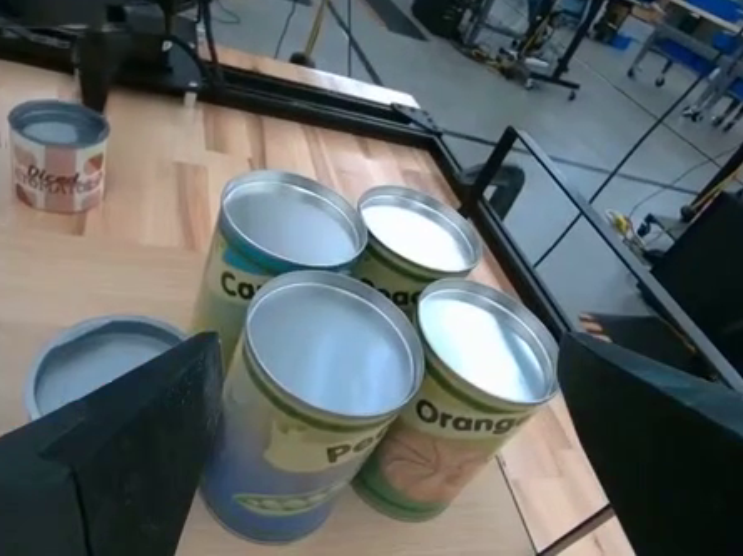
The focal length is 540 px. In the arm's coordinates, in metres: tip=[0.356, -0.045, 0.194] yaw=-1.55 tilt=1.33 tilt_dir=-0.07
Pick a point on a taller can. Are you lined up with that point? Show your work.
Taller can: at (291, 229)
Where the gripper would land if it went straight down: (307, 513)
Gap right in the picture ≈ -0.017 m
Gap up in the picture ≈ 0.124 m
Picture right, in the arm's axes = (cos(yaw), sin(yaw)) = (cos(-1.55), sin(-1.55)) = (0.021, -1.000)
Picture up, in the arm's axes = (-sin(yaw), cos(yaw)) = (1.000, 0.021)
Move = gap right × picture right + gap up × picture up = -0.017 × (0.021, -1.000) + 0.124 × (1.000, 0.021) = (0.124, 0.020) m
Goal = tip + move = (0.356, -0.045) + (0.124, 0.020) = (0.480, -0.025) m
Length of the move = √(0.124² + 0.020²) = 0.126 m
Lined up (within 0.02 m)? 0.126 ≥ 0.02, so no
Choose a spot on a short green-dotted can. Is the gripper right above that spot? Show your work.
Short green-dotted can: at (488, 341)
Where the gripper would land if it went straight down: (307, 513)
Gap right in the picture ≈ 0.073 m
Gap up in the picture ≈ 0.088 m
Picture right, in the arm's axes = (cos(yaw), sin(yaw)) = (cos(-1.55), sin(-1.55)) = (0.021, -1.000)
Picture up, in the arm's axes = (-sin(yaw), cos(yaw)) = (1.000, 0.021)
Move = gap right × picture right + gap up × picture up = 0.073 × (0.021, -1.000) + 0.088 × (1.000, 0.021) = (0.090, -0.071) m
Goal = tip + move = (0.356, -0.045) + (0.090, -0.071) = (0.446, -0.116) m
Length of the move = √(0.090² + (-0.071)²) = 0.115 m
Lined up (within 0.02 m)? 0.115 ≥ 0.02, so no
